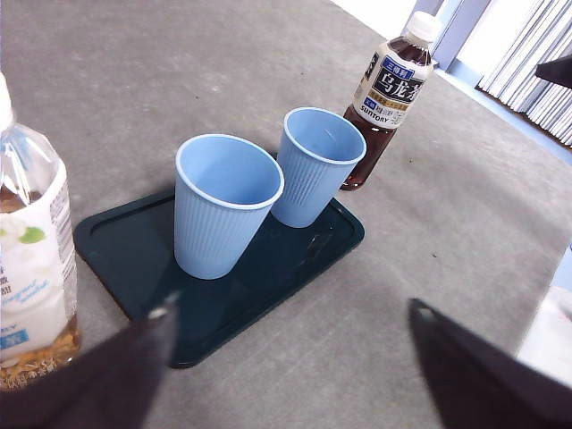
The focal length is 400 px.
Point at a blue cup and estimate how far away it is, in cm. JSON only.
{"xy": [229, 185], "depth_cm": 37.2}
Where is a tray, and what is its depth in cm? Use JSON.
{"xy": [123, 241], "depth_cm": 37.1}
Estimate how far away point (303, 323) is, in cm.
37.6
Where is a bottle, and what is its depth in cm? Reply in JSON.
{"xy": [399, 67], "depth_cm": 40.9}
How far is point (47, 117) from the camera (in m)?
0.450
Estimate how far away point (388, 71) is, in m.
0.416
